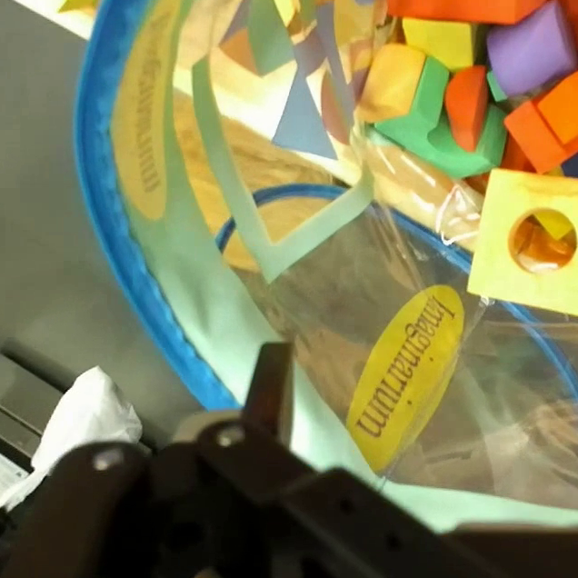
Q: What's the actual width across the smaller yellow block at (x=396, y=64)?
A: about 2.9 cm
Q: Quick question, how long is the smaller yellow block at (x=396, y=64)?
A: about 4.4 cm
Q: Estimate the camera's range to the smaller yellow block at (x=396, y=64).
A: about 37.6 cm
